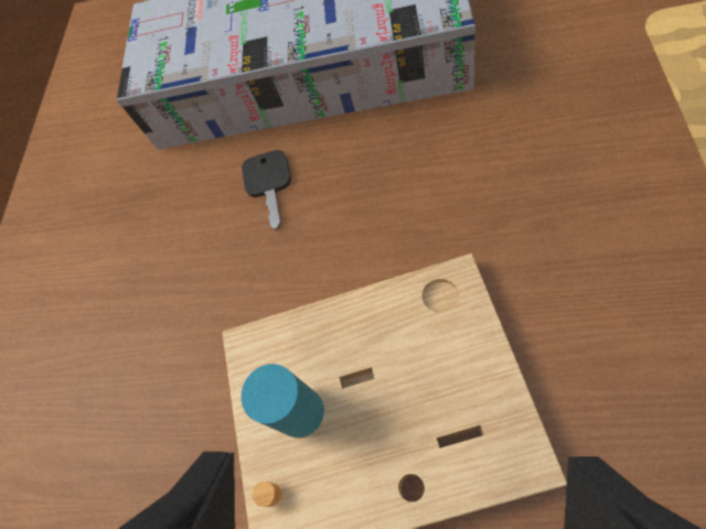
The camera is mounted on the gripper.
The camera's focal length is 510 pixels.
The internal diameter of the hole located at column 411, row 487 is 10mm.
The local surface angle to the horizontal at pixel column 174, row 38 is 0°.
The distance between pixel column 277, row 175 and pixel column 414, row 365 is 137mm.
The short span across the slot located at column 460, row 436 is 4mm.
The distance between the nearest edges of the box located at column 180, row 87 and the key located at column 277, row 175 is 20mm.
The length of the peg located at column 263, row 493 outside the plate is 9mm.
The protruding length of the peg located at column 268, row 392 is 40mm.
